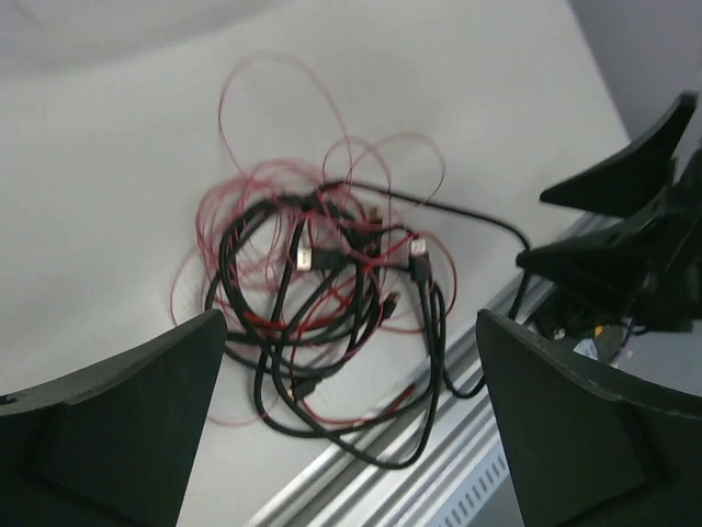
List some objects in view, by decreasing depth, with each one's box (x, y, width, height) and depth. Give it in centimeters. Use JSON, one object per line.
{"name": "thin red wire", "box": [302, 383, 114, 43], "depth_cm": 42.5}
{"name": "black cable", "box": [205, 182, 324, 287], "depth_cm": 40.1}
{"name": "thin red wire", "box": [169, 52, 288, 282], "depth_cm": 36.7}

